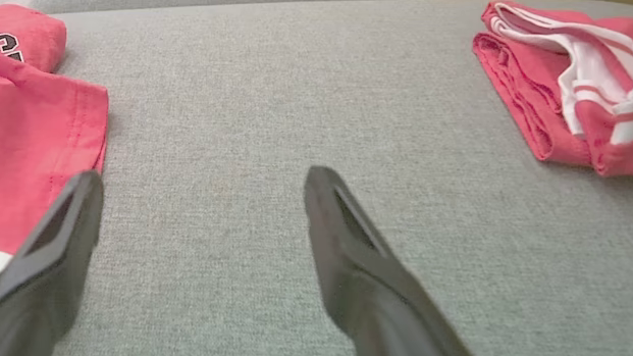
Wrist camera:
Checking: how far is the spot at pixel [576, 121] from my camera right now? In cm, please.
27.7 centimeters
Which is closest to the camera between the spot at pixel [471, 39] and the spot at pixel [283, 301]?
the spot at pixel [283, 301]
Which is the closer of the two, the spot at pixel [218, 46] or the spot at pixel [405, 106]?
the spot at pixel [405, 106]
